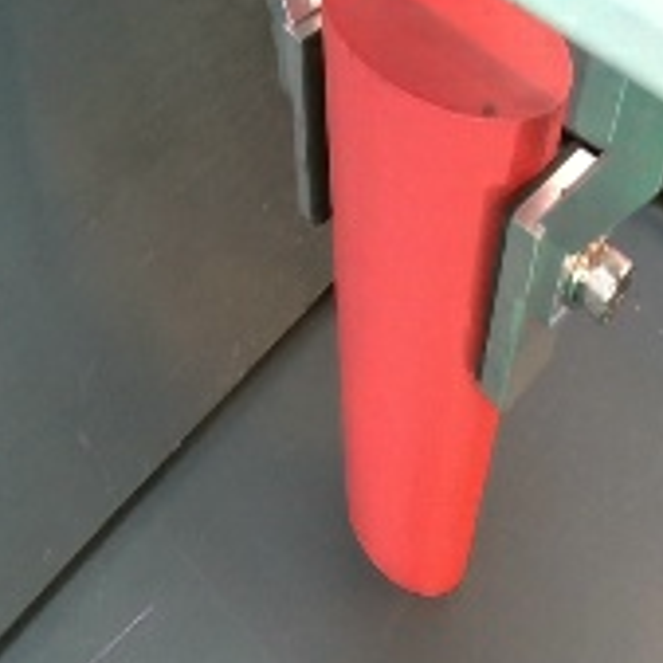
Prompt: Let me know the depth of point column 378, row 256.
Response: 13.4 cm.

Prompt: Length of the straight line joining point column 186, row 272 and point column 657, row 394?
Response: 19.9 cm.

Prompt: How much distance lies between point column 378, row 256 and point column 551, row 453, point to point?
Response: 14.1 cm.

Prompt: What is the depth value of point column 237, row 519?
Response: 23.4 cm.

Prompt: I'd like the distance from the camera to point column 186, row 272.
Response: 24.6 cm.

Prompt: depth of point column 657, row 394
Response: 25.2 cm.

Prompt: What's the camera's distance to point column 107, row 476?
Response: 22.8 cm.

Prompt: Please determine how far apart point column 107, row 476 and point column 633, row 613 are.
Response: 19.4 cm.

